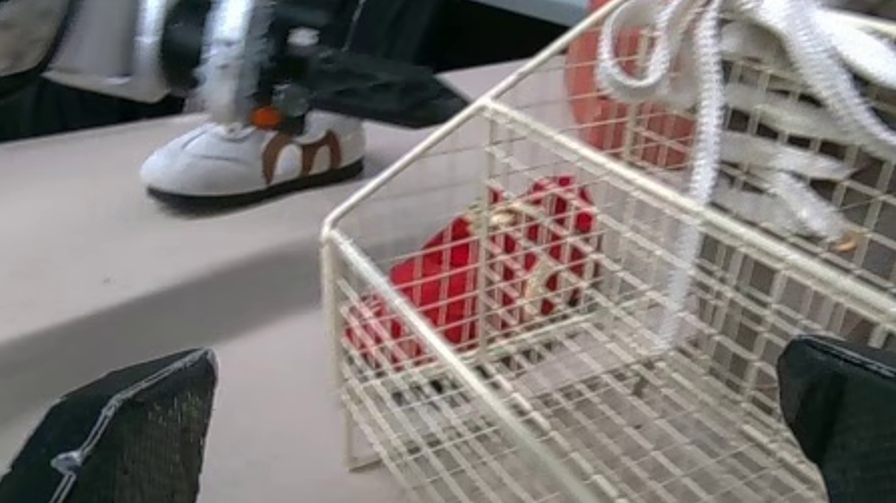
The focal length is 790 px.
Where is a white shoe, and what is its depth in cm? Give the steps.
Pixel: (225, 163)
Opposite edges: (140, 173), (364, 149)
Span in pixels = sqrt((364 - 140)**2 + (173 - 149)**2) = 225 px
Real span ~ 14.6 cm
Depth = focal length * real span / span in pixels = 790 * 14.6 / 225 = 51.3 cm
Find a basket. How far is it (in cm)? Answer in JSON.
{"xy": [578, 421], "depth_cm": 33.0}
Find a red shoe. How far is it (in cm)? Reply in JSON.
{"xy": [520, 291], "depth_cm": 33.3}
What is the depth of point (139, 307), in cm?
40.3
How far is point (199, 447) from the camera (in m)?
0.095
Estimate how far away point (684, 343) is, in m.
0.352
